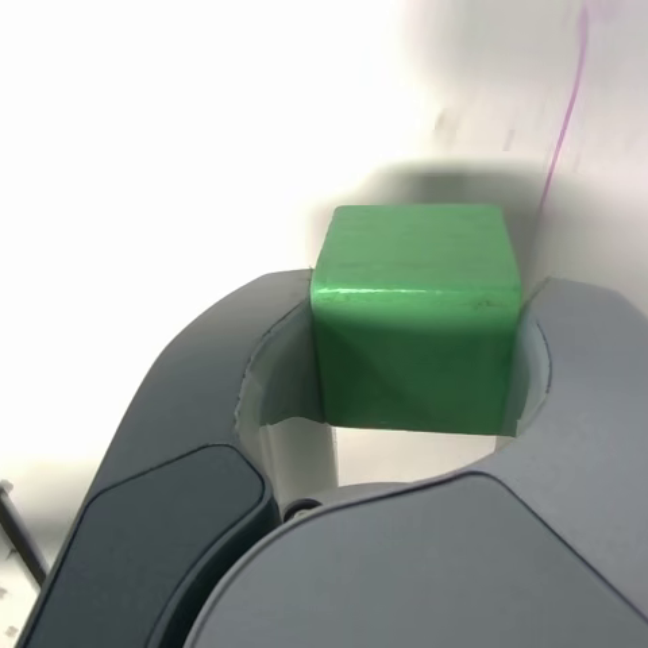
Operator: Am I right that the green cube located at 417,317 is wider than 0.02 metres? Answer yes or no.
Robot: yes
